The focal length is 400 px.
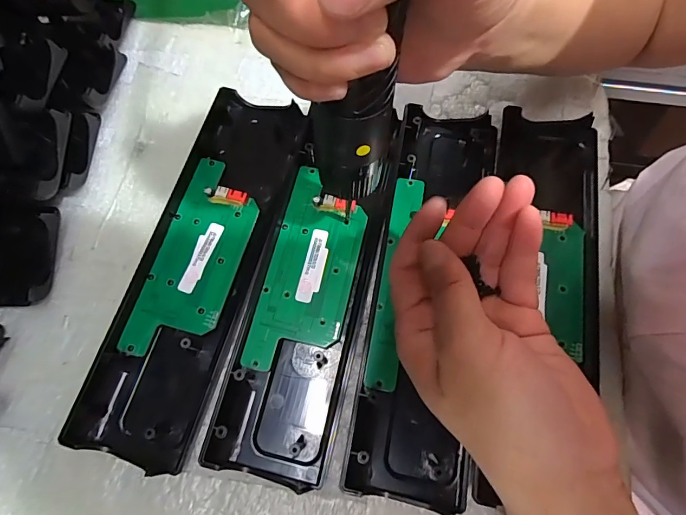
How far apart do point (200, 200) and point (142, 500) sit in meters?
0.185

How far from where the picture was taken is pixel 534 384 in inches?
5.64

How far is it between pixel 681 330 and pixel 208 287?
24.4 cm

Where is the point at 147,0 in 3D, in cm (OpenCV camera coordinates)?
(-17.5, -23.0, 36.2)

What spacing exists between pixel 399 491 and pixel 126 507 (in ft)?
0.506

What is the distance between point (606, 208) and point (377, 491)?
241mm

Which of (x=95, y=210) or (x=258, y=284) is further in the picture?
(x=95, y=210)

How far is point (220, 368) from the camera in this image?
253 mm

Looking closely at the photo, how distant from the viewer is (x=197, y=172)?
0.286 metres

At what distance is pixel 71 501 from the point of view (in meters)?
0.229

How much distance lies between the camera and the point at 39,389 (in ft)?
0.824

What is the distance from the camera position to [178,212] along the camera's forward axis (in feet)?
0.907

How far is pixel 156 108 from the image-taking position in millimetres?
315

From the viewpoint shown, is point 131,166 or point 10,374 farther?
point 131,166

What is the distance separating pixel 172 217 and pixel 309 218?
0.309 feet

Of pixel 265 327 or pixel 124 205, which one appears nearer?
pixel 265 327

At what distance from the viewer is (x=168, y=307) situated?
255 mm

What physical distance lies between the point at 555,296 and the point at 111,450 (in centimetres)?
27.8

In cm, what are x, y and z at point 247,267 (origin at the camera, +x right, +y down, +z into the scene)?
(-6.3, 0.7, 26.7)

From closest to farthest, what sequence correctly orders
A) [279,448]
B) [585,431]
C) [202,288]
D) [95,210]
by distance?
1. [585,431]
2. [279,448]
3. [202,288]
4. [95,210]

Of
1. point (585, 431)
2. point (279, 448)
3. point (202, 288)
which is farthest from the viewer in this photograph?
point (202, 288)

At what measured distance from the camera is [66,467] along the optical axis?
23.4cm

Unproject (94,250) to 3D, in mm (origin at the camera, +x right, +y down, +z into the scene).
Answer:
(-173, -5, 281)
